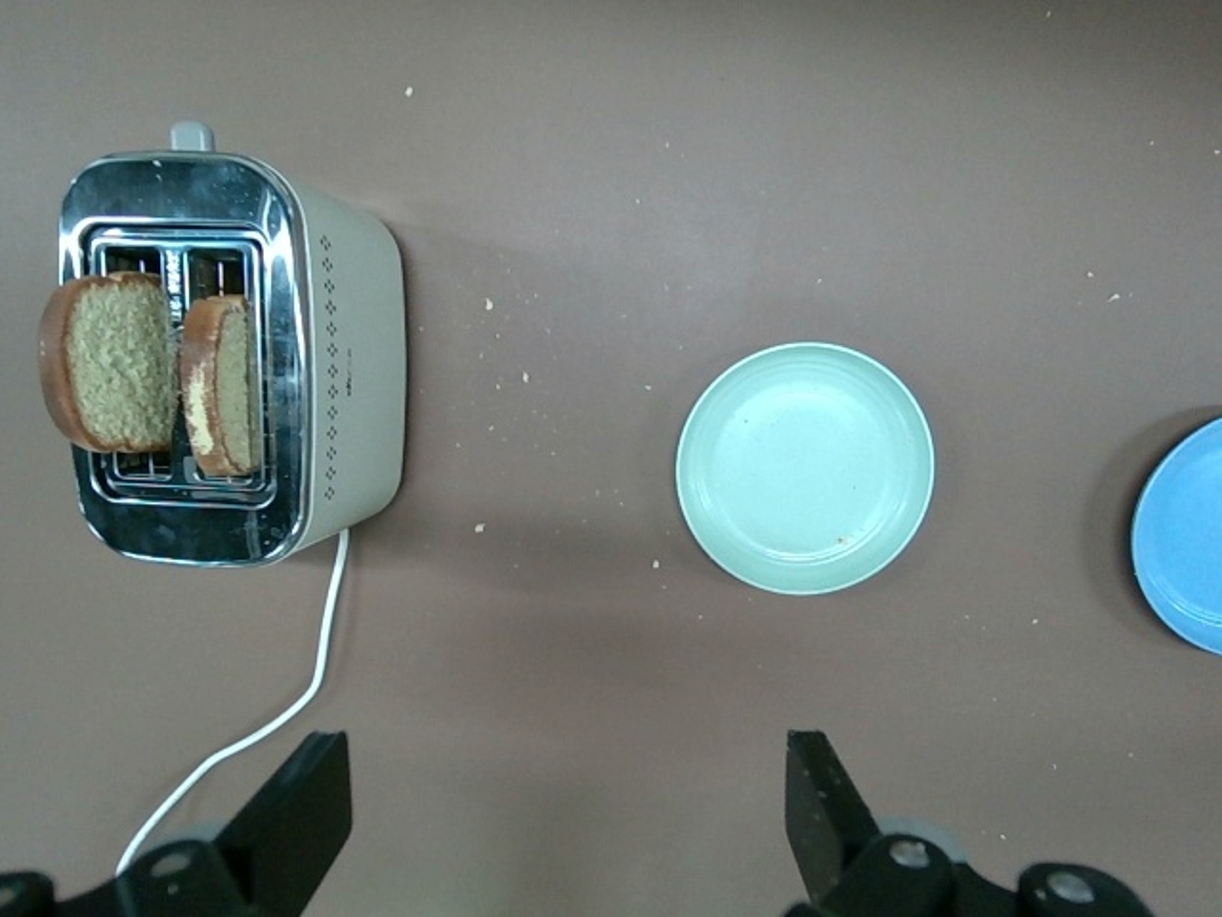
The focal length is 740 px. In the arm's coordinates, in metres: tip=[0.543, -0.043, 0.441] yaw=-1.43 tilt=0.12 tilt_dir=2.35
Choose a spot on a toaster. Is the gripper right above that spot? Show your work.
Toaster: at (193, 214)
Going straight down, the gripper lands at: (657, 455)
Offset right in the picture ≈ -0.256 m
Offset up in the picture ≈ 0.169 m
Picture right, in the arm's axes = (cos(yaw), sin(yaw)) = (cos(-1.43), sin(-1.43)) = (0.140, -0.990)
Picture up, in the arm's axes = (-sin(yaw), cos(yaw)) = (0.990, 0.140)
Move = offset right × picture right + offset up × picture up = -0.256 × (0.140, -0.990) + 0.169 × (0.990, 0.140) = (0.131, 0.277) m
New position = tip + move = (0.543, -0.043) + (0.131, 0.277) = (0.674, 0.234) m
Length of the move = √(0.131² + 0.277²) = 0.306 m
Lined up (within 0.02 m)? 0.306 ≥ 0.02, so no
